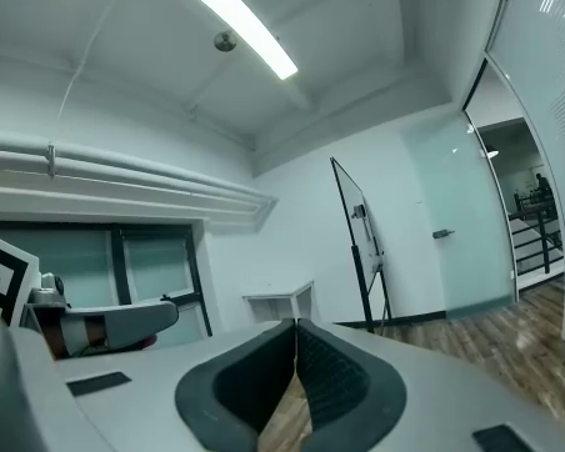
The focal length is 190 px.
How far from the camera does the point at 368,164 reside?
216.7 cm

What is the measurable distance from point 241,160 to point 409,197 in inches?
100.67

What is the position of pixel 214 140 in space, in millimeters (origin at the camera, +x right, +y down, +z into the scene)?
(-1024, -1270, 2612)

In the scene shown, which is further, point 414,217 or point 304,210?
point 304,210

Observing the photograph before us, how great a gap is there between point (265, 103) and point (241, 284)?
267.4cm

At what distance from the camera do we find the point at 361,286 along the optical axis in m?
0.983

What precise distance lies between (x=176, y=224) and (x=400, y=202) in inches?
106.37

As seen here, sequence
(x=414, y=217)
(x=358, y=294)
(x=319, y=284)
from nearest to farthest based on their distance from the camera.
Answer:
(x=414, y=217), (x=358, y=294), (x=319, y=284)

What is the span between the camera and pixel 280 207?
9.477 feet

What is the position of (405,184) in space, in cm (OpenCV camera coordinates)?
(143.2, -49.6, 192.2)

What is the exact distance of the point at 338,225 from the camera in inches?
94.18

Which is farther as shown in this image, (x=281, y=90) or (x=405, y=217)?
(x=281, y=90)

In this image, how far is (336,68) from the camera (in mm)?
2141

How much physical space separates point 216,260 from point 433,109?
328.0 cm

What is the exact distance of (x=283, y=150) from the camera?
2977 mm

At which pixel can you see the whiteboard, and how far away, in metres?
[358, 241], 1.103 metres

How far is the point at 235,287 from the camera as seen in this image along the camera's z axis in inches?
95.15

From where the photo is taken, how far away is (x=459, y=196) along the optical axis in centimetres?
157.5
